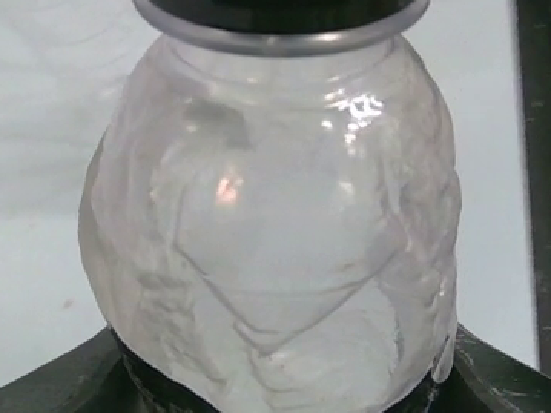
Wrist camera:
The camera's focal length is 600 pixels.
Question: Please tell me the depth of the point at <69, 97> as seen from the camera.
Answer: Looks like 39.5 centimeters.

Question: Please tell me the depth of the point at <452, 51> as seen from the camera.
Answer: Looks like 36.0 centimeters.

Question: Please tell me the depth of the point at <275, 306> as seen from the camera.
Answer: Looks like 7.6 centimeters.

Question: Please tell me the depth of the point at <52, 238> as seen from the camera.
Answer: Looks like 35.4 centimeters.

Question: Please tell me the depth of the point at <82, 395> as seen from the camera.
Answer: Looks like 8.5 centimeters.

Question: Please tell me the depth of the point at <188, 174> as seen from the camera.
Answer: Looks like 7.2 centimeters.

